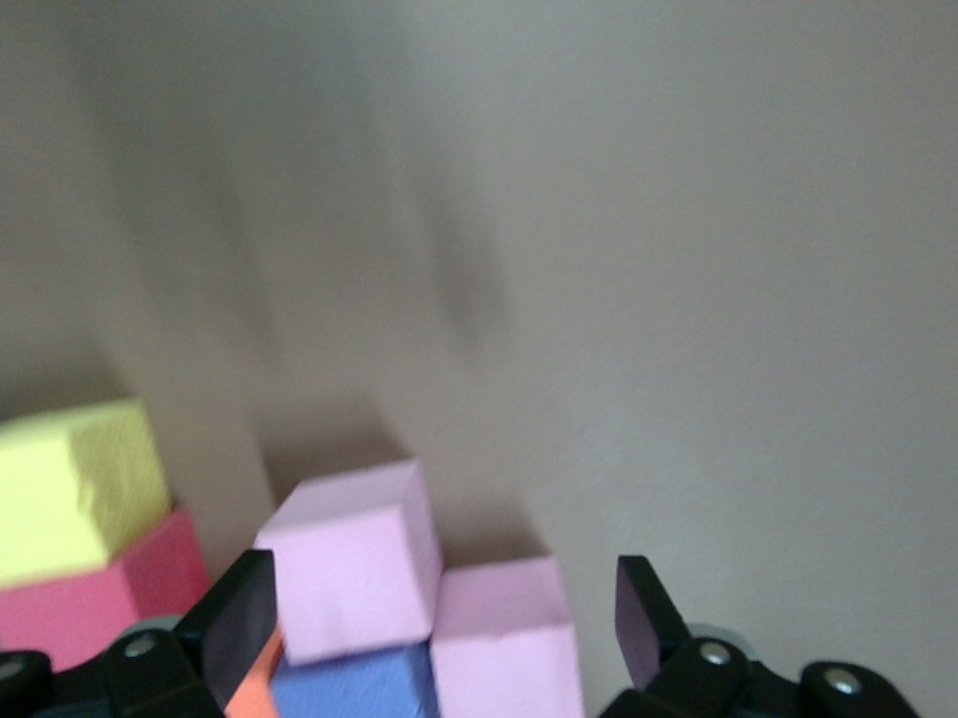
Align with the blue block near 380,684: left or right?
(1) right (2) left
2
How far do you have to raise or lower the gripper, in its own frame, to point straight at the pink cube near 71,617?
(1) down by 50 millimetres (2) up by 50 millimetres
1
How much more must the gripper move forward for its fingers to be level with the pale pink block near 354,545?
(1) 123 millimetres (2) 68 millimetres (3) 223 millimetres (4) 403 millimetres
2
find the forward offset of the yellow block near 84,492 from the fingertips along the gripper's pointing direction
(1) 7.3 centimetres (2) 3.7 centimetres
1
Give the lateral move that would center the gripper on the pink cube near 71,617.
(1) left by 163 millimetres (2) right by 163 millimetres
1
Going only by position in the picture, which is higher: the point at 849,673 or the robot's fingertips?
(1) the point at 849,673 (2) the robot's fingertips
2
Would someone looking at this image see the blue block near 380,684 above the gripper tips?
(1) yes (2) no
2
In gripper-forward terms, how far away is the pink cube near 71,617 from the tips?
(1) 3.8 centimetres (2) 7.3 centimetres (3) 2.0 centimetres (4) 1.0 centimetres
2
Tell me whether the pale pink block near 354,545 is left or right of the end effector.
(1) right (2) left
2
